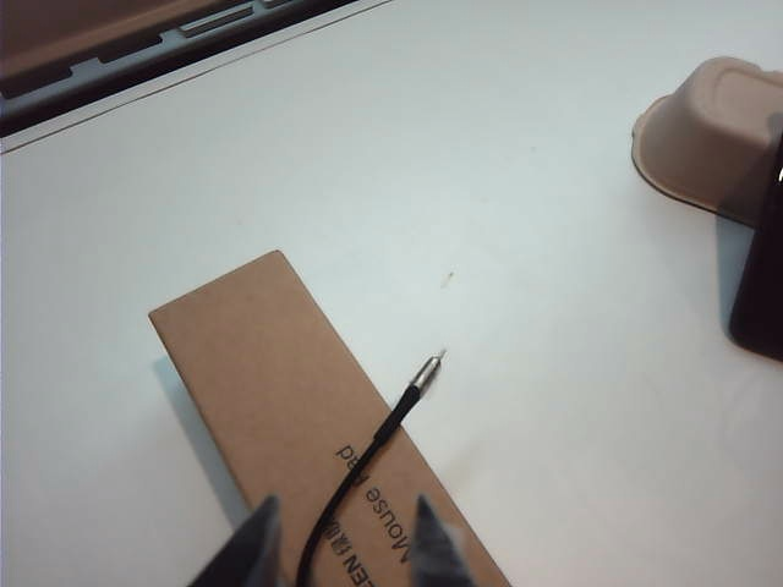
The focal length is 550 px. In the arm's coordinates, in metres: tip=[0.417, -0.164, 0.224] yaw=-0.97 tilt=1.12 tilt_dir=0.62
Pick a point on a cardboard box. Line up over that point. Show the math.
Cardboard box: pixel (284, 396)
Spot straight below the gripper: below the image
Offset right in the image ~ -0.043 m
Offset up in the image ~ 0.073 m
Image right, in the arm's axes = (cos(yaw), sin(yaw)) = (cos(-0.97), sin(-0.97)) = (0.565, -0.825)
Image up, in the arm's axes = (-sin(yaw), cos(yaw)) = (0.825, 0.565)
Move = offset right * image right + offset up * image up = -0.043 * (0.565, -0.825) + 0.073 * (0.825, 0.565) = (0.036, 0.077) m
New position = tip + move = (0.417, -0.164) + (0.036, 0.077) = (0.453, -0.087) m
Length of the move = sqrt(0.036**2 + 0.077**2) = 0.085 m
Lined up before the move (within 0.02 m)? 0.085 >= 0.02, so no
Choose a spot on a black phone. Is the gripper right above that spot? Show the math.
Black phone: pixel (756, 312)
Spot straight below the gripper: below the image
Offset right in the image ~ 0.201 m
Offset up in the image ~ 0.151 m
Image right, in the arm's axes = (cos(yaw), sin(yaw)) = (cos(-0.97), sin(-0.97)) = (0.565, -0.825)
Image up, in the arm's axes = (-sin(yaw), cos(yaw)) = (0.825, 0.565)
Move = offset right * image right + offset up * image up = 0.201 * (0.565, -0.825) + 0.151 * (0.825, 0.565) = (0.238, -0.081) m
New position = tip + move = (0.417, -0.164) + (0.238, -0.081) = (0.655, -0.245) m
Length of the move = sqrt(0.238**2 + (-0.081)**2) = 0.251 m
Lined up (within 0.02 m)? 0.251 >= 0.02, so no
